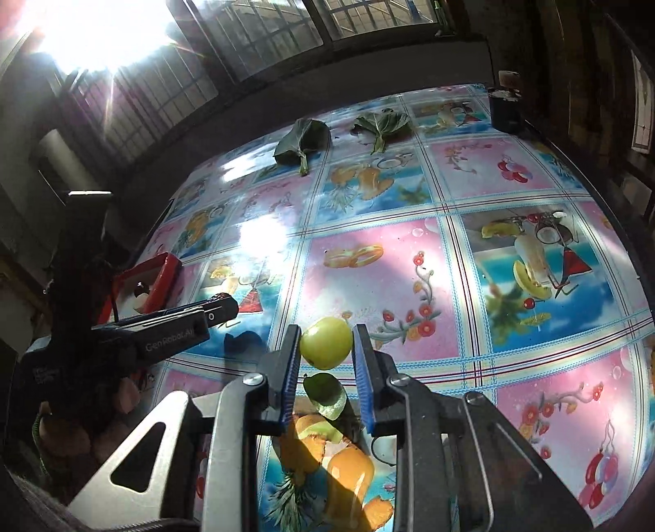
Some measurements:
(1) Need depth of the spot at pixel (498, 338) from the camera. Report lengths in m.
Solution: 0.129
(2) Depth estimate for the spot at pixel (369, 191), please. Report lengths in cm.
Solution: 26.8
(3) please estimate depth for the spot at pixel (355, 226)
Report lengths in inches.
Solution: 9.5
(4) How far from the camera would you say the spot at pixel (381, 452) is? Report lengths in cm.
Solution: 11.7
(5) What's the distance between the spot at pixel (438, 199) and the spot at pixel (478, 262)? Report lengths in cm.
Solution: 8.4
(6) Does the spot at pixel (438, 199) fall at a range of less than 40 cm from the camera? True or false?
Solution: true
